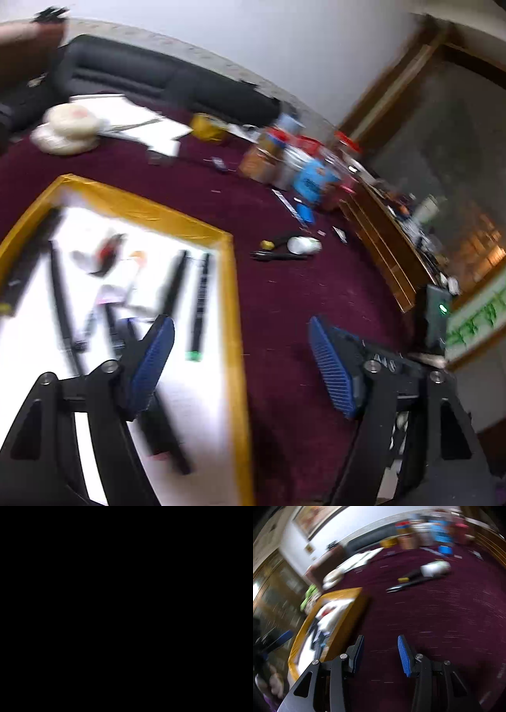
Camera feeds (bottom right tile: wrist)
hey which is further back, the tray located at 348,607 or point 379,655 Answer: the tray located at 348,607
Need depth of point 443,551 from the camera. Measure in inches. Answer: 9.2 in
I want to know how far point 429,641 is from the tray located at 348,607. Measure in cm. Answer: 17.6 cm
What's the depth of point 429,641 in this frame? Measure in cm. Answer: 13.3 cm
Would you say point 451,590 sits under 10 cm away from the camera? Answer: no
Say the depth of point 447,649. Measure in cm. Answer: 11.2 cm
